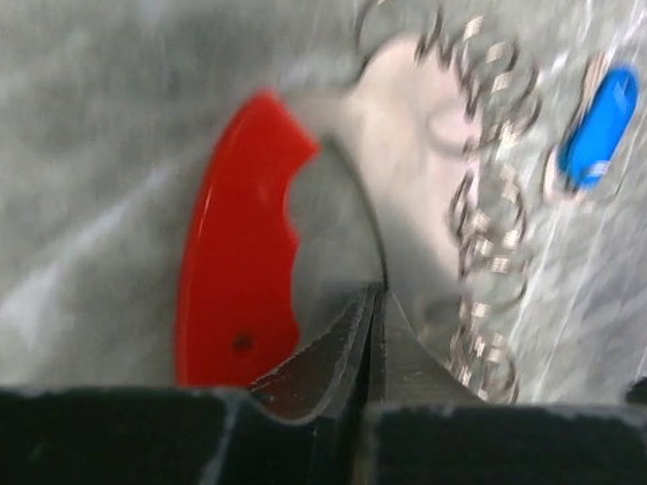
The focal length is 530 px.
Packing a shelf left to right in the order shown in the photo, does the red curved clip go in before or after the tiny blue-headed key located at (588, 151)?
before

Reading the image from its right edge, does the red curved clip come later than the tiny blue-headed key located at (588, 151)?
yes

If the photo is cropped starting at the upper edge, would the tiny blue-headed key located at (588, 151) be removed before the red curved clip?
yes

